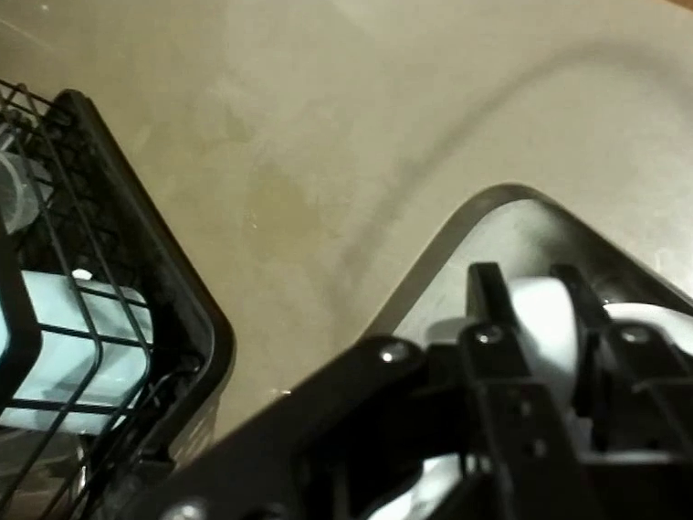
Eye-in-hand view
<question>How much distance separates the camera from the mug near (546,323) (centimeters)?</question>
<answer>approx. 14.3 cm</answer>
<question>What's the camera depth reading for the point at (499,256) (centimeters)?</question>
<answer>approx. 30.7 cm</answer>
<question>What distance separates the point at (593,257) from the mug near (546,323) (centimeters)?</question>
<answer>approx. 14.2 cm</answer>
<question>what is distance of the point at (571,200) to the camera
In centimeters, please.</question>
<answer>approx. 27.2 cm</answer>
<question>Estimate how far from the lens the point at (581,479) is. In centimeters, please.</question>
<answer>approx. 8.0 cm</answer>
